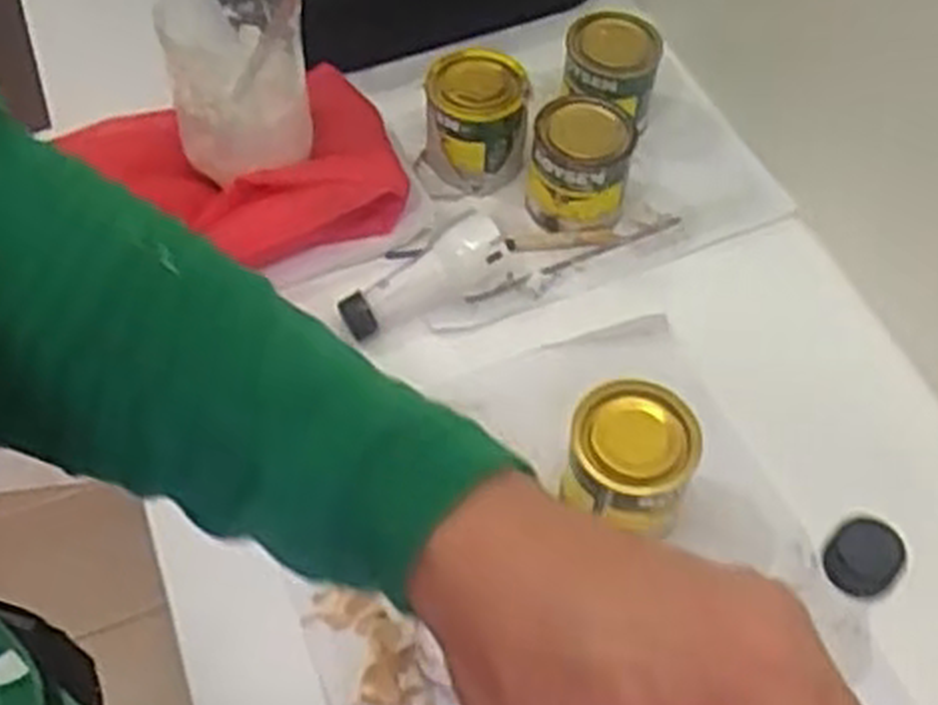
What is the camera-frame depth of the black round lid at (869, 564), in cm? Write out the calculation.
Edges: (820, 559), (907, 559)
True size across the view ≈ 3.5 cm
Size in pixels = 907 - 820 = 87 px
Focal length ≈ 1110 px
Distance = focal length · true size / size in pixels = 1110 · 3.5 / 87 = 44.7 cm
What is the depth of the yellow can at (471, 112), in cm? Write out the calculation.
Edges: (477, 48), (477, 193)
True size across the view ≈ 10.9 cm
Size in pixels = 193 - 48 = 145 px
Distance = focal length · true size / size in pixels = 1110 · 10.9 / 145 = 83.4 cm
